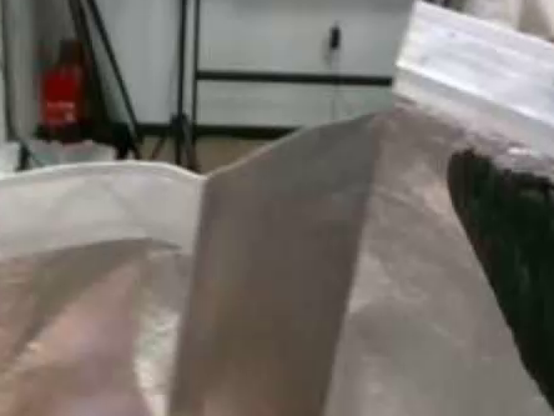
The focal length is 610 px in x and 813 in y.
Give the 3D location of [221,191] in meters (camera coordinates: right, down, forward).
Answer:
(-0.026, -0.006, 0.268)

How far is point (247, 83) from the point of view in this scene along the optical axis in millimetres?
3008

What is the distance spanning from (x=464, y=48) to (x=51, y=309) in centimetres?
19.6

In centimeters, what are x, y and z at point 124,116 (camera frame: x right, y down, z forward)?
(-76.6, -34.2, 293.0)

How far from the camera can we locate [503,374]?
328 mm

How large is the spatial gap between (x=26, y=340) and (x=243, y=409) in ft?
0.473

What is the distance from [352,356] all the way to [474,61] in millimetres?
157

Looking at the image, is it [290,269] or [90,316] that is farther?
[290,269]

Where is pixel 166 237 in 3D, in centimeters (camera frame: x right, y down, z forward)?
(-5.1, 1.0, 27.3)

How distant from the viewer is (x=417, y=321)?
1.144ft

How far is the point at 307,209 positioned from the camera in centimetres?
30.7

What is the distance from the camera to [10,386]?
259 mm

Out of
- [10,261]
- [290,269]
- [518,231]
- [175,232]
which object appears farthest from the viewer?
[290,269]

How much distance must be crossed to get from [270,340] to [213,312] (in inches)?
1.79

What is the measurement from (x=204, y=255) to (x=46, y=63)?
257.7 cm

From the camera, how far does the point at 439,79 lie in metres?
0.275

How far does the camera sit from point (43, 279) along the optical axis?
251 mm

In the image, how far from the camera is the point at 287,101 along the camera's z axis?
10.125 ft

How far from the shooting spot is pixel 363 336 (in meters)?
0.364

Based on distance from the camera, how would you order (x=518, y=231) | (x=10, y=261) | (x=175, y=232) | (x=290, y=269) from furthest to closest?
1. (x=290, y=269)
2. (x=175, y=232)
3. (x=10, y=261)
4. (x=518, y=231)

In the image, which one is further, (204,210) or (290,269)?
(290,269)

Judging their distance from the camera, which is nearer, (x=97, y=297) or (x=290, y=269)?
(x=97, y=297)

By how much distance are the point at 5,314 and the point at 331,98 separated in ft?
9.685
